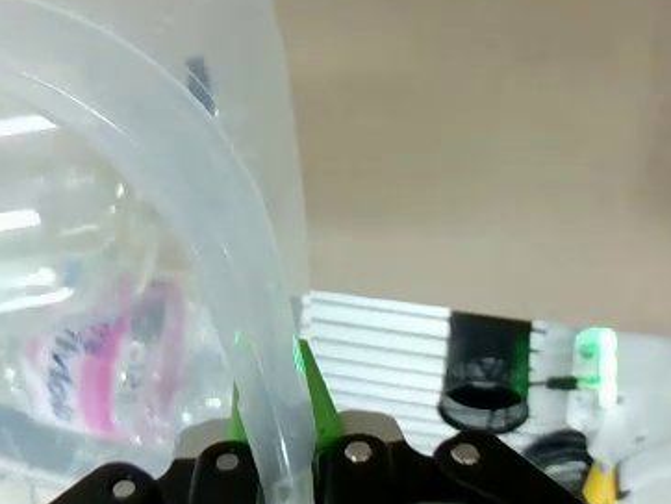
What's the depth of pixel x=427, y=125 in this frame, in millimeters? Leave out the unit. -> 322
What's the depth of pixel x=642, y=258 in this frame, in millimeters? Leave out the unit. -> 353
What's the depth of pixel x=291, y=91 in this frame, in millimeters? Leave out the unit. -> 322
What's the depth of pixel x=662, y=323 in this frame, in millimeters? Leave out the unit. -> 385
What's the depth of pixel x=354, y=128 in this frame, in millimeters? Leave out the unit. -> 332
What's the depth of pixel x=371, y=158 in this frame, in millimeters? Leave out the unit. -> 343
